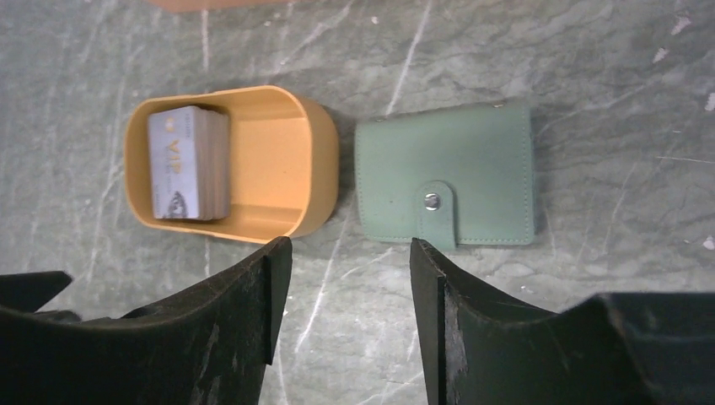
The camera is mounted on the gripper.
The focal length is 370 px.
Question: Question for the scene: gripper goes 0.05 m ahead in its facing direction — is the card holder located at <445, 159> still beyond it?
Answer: Yes

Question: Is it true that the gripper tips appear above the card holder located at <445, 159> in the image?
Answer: No

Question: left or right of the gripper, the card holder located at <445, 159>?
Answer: Right

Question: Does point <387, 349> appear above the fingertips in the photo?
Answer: No

